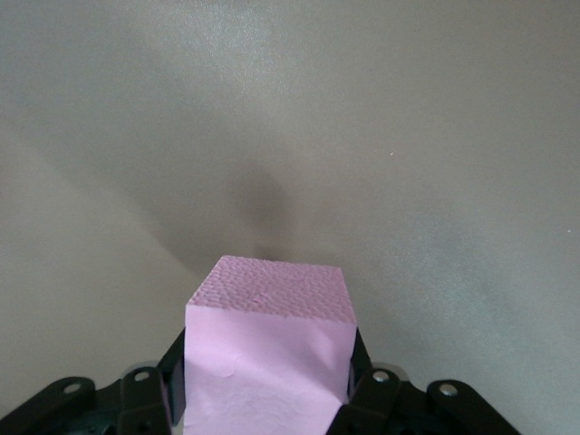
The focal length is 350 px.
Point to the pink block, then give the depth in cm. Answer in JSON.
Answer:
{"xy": [266, 362], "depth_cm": 12.5}

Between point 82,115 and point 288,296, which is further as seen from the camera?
point 82,115

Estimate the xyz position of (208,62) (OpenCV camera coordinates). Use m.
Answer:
(-0.050, -0.096, 0.210)

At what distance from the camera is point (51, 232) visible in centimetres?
24.0

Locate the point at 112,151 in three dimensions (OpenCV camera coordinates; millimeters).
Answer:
(-116, -45, 225)

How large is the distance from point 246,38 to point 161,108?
0.220 feet

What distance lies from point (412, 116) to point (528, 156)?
3.05 inches

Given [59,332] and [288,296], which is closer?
[288,296]

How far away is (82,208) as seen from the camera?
235 millimetres

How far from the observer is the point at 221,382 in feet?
0.41

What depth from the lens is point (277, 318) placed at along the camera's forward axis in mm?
123

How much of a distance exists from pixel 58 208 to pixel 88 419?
17.9cm

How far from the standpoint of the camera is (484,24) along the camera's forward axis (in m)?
0.20

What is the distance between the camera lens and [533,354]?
25.1 cm

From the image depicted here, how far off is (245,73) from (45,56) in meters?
0.12

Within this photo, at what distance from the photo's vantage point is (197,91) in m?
0.21

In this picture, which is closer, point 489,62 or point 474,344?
point 489,62

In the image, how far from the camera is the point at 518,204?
0.736ft
